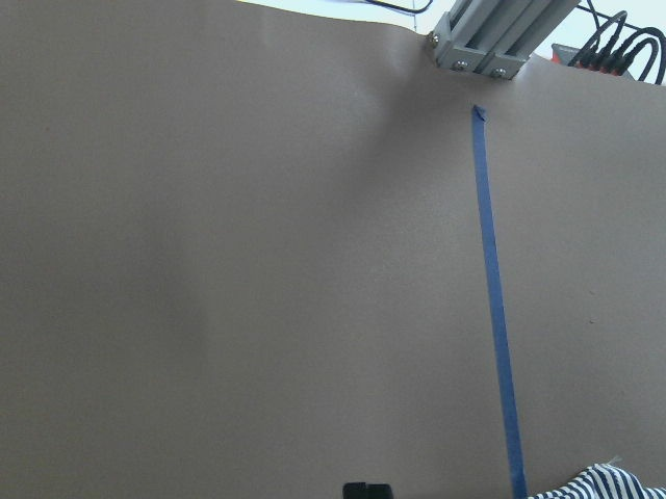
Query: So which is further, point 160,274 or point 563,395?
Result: Point 563,395.
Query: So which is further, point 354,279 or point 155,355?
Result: Point 354,279.
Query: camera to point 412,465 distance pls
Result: 10.7 inches from the camera.
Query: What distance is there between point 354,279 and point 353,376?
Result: Around 2.3 inches, point to point.
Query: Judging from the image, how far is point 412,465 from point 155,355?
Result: ~6.1 inches
